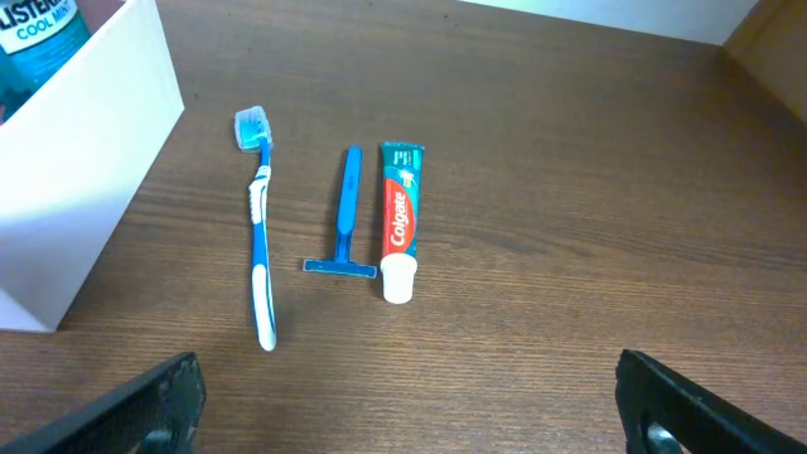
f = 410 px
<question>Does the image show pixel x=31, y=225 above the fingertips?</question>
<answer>Yep.</answer>
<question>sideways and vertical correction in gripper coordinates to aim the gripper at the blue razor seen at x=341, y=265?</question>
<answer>Go 3.7 cm left and 5.5 cm down.</answer>
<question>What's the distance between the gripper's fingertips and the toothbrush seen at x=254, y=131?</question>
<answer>Approximately 25.7 cm.</answer>
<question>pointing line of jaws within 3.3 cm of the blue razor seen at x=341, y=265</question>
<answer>Nope.</answer>
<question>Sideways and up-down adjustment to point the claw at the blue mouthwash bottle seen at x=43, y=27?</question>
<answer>Just 19.8 cm left and 7.8 cm up.</answer>
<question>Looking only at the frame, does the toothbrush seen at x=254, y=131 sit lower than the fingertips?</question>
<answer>Nope.</answer>
